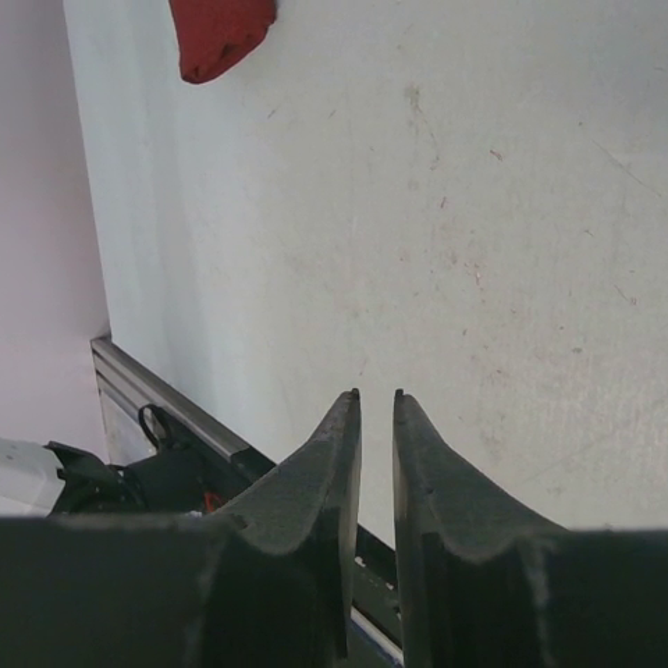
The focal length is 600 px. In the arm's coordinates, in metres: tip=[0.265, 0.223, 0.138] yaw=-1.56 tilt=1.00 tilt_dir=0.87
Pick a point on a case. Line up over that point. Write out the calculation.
Case: pixel (219, 35)
Spot straight below the gripper: (628, 313)
Offset right in the picture ≈ -0.260 m
Offset up in the picture ≈ 0.123 m
Picture right, in the arm's axes = (cos(yaw), sin(yaw)) = (cos(-1.56), sin(-1.56)) = (0.011, -1.000)
Picture up, in the arm's axes = (-sin(yaw), cos(yaw)) = (1.000, 0.011)
Move = offset right × picture right + offset up × picture up = -0.260 × (0.011, -1.000) + 0.123 × (1.000, 0.011) = (0.120, 0.261) m
Target = tip + move = (0.265, 0.223) + (0.120, 0.261) = (0.385, 0.484) m
Distance to move = √(0.120² + 0.261²) = 0.287 m
Lined up already (within 0.02 m)? 0.287 ≥ 0.02, so no
